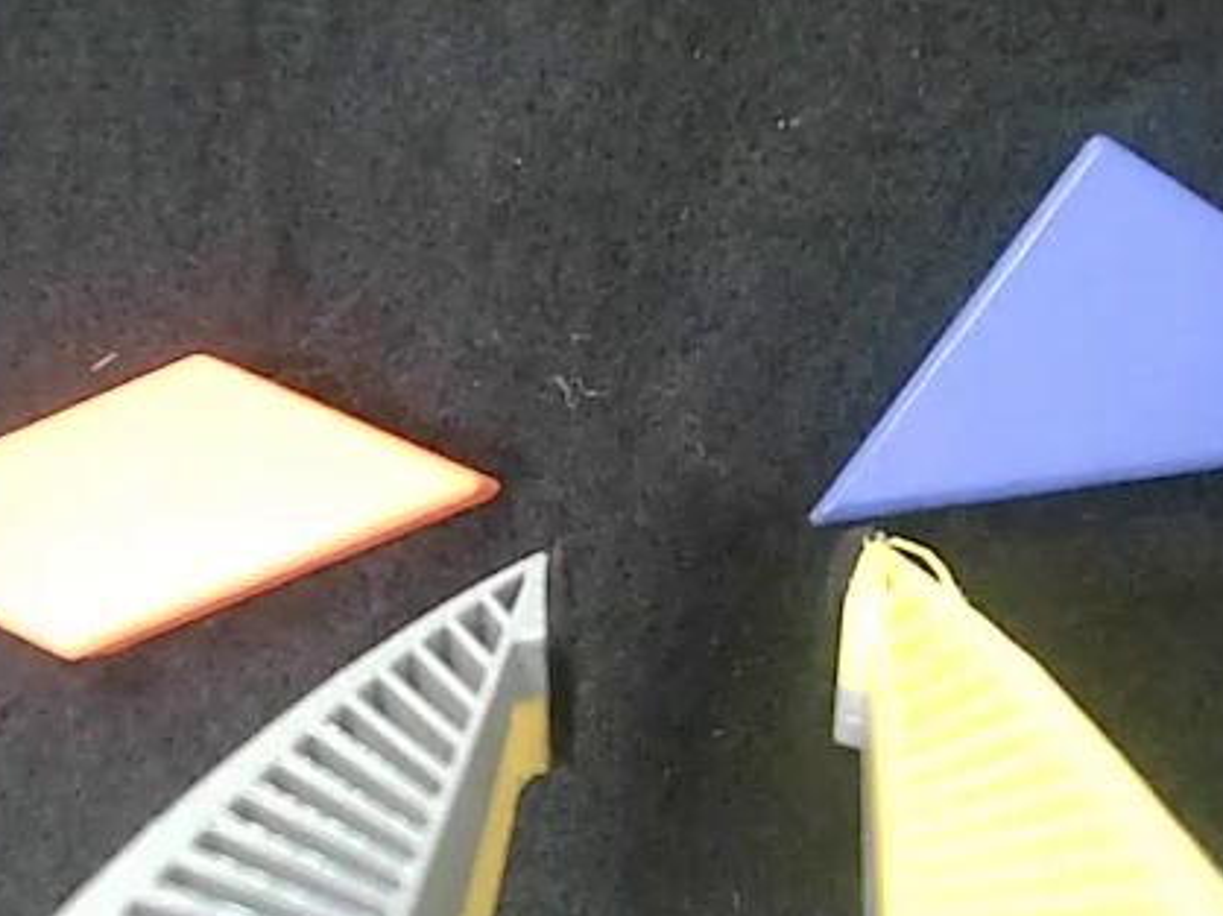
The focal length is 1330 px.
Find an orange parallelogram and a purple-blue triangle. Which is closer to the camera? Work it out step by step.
Orange parallelogram: pixel (150, 504), depth ≈ 15.2 cm
Purple-blue triangle: pixel (1160, 358), depth ≈ 12.9 cm
Compare the depths: 12.9 < 15.2
Closer to the camera: purple-blue triangle
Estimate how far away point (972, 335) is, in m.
0.13
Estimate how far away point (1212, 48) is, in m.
0.14
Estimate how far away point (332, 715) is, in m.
0.11
